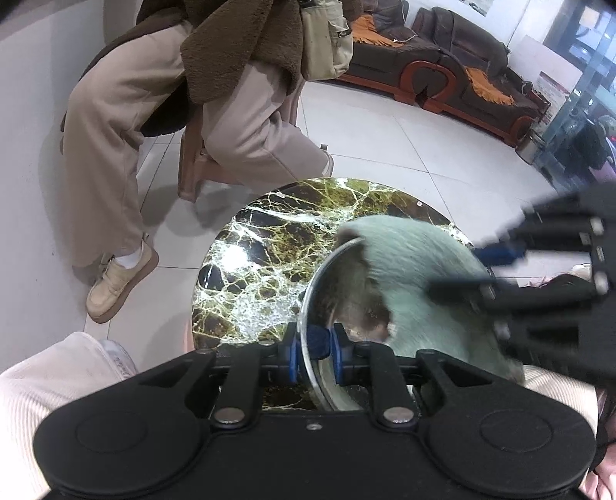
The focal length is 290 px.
**Roughly how far is the pale green cloth at (416,277) from the round marble table at (262,246) in the actual scene? Answer in cm.**
approx 12.6 cm

**How far does the camera sit from pixel (133,366)? Answer in cm.**
Roughly 56.0 cm.

**Can you tell how far the pale green cloth at (416,277) is from the camera? Answer in cm.**
Close to 17.2 cm.

**What's the distance from my viewpoint to the steel bowl at (327,292)? Answer in cm.**
Depth: 16.0 cm.

**Is the round marble table at (262,246) nearer to the camera than pixel (290,160), or the other way round?**
The round marble table at (262,246) is closer.

**Give me the range from the camera to pixel (499,384). Answer in cm.**
The camera is 6.6 cm from pixel (499,384).

**Estimate the distance between the camera and pixel (377,128). Answer in cm.**
It's roughly 150.0 cm from the lens.

**Tell me if pixel (508,103) is nearer to the camera than 70 cm.**
No

